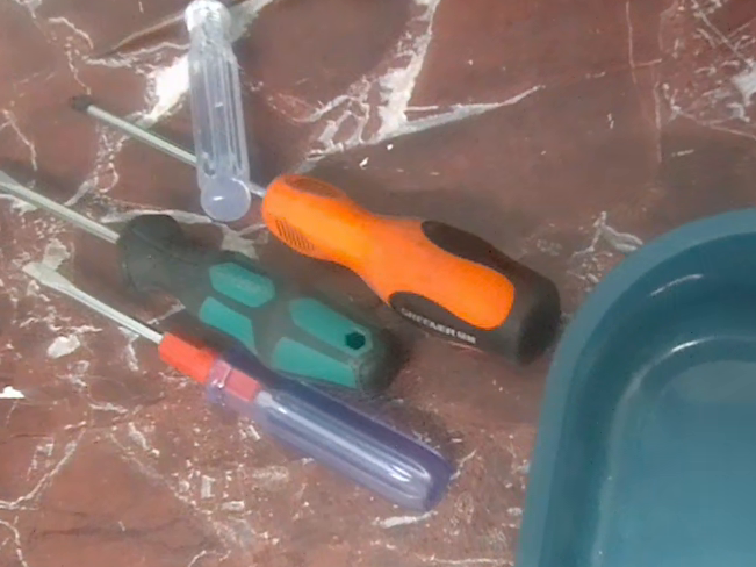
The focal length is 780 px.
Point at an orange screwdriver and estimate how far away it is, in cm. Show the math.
Location: (430, 266)
Edges: (382, 299), (421, 220)
Size in the image = sqrt((421 - 382)^2 + (299 - 220)^2) = 88 px
True size: about 2.5 cm
Distance = focal length * true size / size in the image = 780 * 2.5 / 88 = 22.2 cm
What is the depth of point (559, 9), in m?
0.259
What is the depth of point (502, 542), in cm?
24.2
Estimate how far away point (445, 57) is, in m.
0.266
